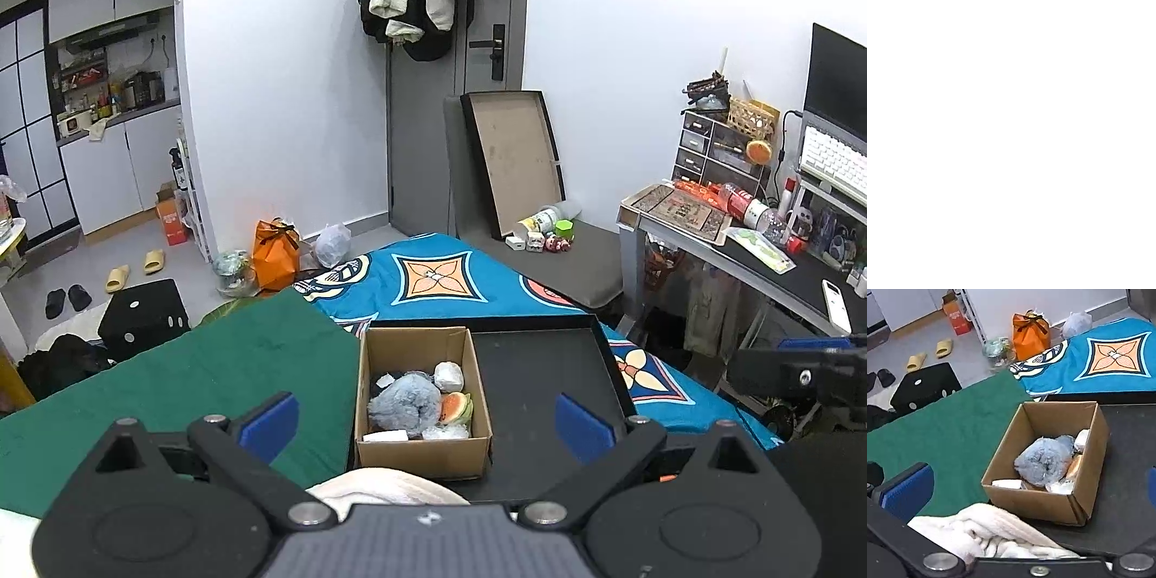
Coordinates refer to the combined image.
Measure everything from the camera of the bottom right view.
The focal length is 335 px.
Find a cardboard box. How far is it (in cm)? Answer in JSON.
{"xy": [1039, 504], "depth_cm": 46.3}
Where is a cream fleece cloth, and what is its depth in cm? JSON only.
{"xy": [986, 531], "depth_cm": 43.6}
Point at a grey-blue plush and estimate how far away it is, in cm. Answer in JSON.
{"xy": [1044, 458], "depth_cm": 53.5}
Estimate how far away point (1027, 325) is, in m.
1.691
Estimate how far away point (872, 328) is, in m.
3.174
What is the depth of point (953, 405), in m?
0.886
